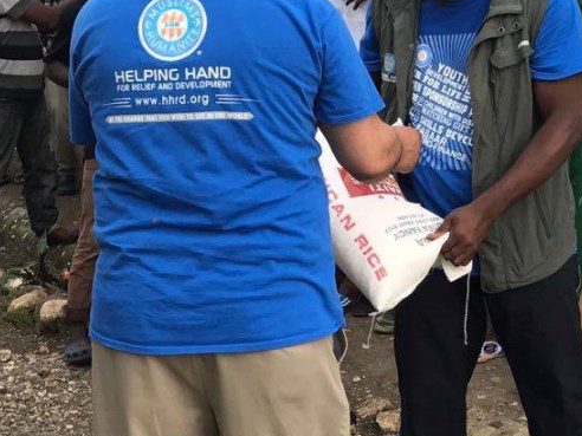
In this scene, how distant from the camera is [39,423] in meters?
4.70

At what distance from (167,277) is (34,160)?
16.0 ft

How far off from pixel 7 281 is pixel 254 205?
4.52 m

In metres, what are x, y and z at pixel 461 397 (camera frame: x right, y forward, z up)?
(0.46, 3.22, -0.48)

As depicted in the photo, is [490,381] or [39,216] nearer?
[490,381]

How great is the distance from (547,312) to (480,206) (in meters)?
0.38

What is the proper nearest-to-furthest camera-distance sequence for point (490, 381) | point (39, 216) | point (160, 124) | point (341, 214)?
point (160, 124)
point (341, 214)
point (490, 381)
point (39, 216)

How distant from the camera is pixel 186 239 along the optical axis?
2212mm

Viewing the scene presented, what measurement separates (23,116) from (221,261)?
195 inches

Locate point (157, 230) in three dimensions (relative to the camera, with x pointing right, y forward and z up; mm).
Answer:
(-240, 2231, -24)

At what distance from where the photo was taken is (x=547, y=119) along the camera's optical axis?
2945 millimetres

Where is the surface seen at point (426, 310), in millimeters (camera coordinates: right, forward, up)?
(351, 3121, -239)

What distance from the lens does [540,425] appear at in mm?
3191

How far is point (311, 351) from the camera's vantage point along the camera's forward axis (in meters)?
2.27

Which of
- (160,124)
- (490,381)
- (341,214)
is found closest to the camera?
(160,124)

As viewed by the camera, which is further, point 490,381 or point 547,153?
point 490,381

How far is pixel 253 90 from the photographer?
2.14 metres

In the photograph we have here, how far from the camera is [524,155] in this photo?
2.91 m

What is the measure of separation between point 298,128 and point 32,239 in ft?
16.7

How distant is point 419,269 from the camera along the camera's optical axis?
2.78 metres

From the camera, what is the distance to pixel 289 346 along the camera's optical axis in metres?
2.23

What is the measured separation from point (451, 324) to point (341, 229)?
1.72 ft
